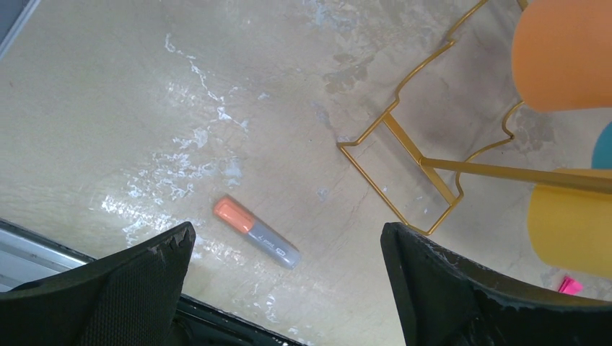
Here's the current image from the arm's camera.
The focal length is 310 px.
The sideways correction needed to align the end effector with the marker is 4.5 centimetres to the left.
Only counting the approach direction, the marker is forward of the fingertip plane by 10.4 centimetres.
